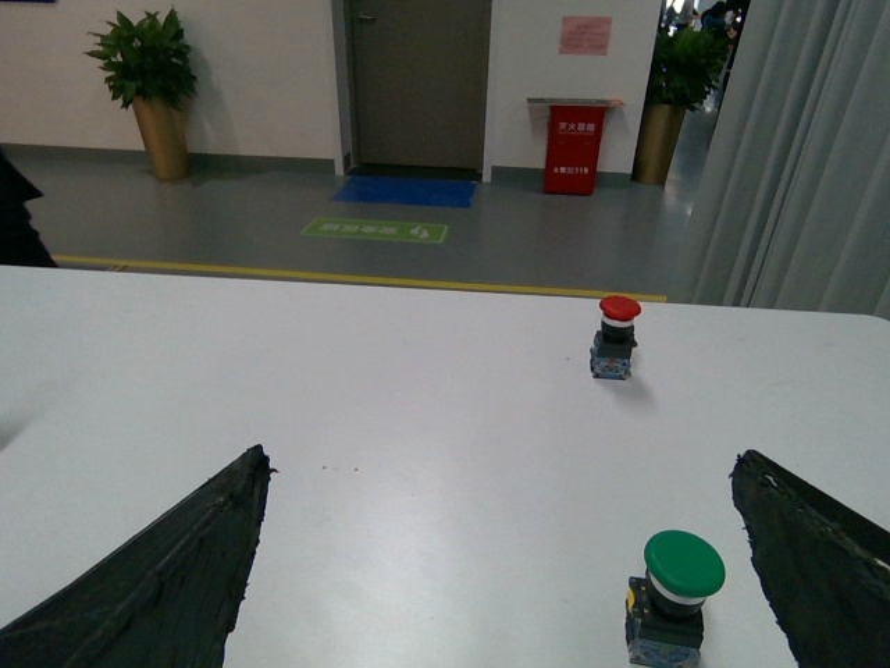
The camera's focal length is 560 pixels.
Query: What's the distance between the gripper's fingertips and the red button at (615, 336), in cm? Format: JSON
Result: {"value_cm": 43.5}
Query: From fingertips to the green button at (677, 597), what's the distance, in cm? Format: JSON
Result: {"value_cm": 21.4}
